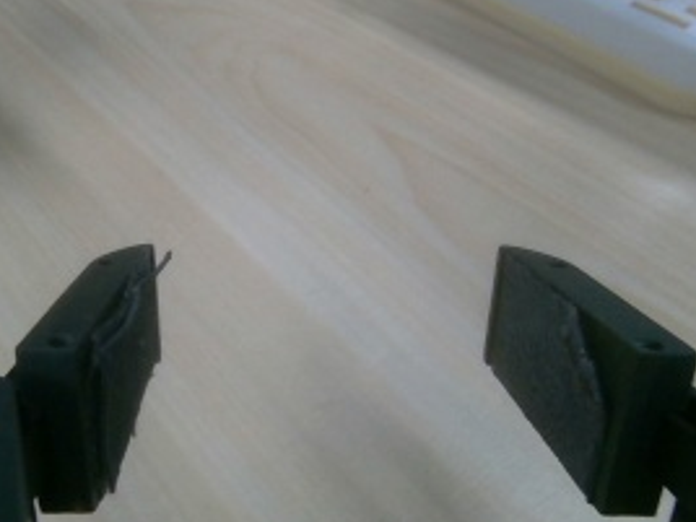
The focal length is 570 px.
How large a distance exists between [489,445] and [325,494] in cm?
4.5

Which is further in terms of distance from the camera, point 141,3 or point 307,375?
point 141,3

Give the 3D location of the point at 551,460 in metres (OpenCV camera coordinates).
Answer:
(0.051, 0.051, 0.154)

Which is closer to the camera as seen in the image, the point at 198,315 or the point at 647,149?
the point at 198,315

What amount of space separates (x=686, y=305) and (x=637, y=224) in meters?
0.028

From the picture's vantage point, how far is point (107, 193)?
0.206 metres

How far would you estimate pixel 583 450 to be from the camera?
0.082 metres

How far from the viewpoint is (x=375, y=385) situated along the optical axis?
165 millimetres

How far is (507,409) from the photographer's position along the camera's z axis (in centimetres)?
16.1

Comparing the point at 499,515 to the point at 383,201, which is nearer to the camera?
the point at 499,515

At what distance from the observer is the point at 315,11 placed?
25.3 centimetres

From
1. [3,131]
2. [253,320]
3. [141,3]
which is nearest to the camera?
[253,320]

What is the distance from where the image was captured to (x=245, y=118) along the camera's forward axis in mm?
222

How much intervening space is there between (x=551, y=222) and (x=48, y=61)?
9.04 inches

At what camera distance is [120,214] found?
20.0cm

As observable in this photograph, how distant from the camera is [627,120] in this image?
8.27 inches

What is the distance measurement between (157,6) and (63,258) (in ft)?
0.474

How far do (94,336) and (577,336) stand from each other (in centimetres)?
6.5

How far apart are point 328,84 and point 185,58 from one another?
68mm

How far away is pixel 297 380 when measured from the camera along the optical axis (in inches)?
6.55

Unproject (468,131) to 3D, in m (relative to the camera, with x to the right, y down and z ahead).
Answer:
(0.043, -0.047, 0.212)

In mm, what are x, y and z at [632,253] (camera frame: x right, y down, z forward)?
(85, -3, 184)

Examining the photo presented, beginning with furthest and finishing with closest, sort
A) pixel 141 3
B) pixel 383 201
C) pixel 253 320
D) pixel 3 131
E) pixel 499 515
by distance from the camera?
pixel 141 3 → pixel 3 131 → pixel 383 201 → pixel 253 320 → pixel 499 515
